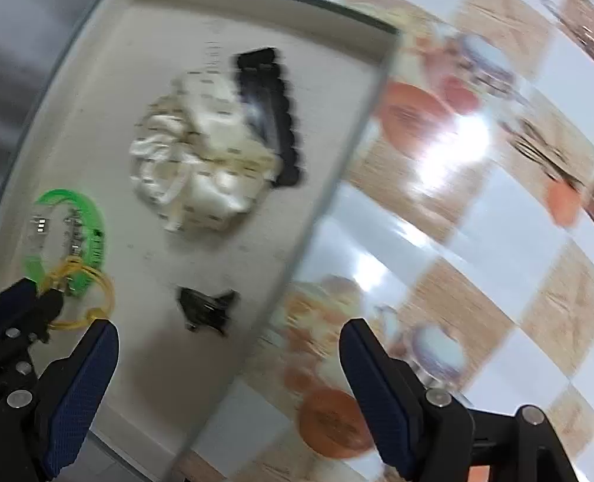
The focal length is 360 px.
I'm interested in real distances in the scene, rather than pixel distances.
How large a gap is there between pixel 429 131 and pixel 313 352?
5.49 inches

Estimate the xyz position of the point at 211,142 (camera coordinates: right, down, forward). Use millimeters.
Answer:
(-36, -42, 147)

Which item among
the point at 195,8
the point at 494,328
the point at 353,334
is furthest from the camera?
the point at 195,8

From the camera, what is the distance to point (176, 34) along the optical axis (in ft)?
0.691

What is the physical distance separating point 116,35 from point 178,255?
0.181 metres

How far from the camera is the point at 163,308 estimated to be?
204 millimetres

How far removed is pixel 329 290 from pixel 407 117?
107mm

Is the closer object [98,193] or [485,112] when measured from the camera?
[485,112]

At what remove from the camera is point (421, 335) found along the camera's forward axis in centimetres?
18.9

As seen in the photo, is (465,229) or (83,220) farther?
(83,220)

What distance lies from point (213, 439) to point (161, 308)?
9.1 cm

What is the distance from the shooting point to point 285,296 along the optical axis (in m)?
0.199

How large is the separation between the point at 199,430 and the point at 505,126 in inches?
9.62

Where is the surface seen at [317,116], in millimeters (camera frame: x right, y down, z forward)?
(13, -69, 195)

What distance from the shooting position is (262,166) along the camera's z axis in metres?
0.174

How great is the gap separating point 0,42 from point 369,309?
18.72 inches

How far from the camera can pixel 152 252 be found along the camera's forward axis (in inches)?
8.12

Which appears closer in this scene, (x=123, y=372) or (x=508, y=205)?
(x=508, y=205)

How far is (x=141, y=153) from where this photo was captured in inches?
7.50

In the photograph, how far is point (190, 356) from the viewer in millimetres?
202

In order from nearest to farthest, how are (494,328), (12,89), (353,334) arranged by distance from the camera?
(353,334)
(494,328)
(12,89)

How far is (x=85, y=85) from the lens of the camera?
0.223 meters

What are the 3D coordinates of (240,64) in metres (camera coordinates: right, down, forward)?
(-0.029, -0.101, 0.187)
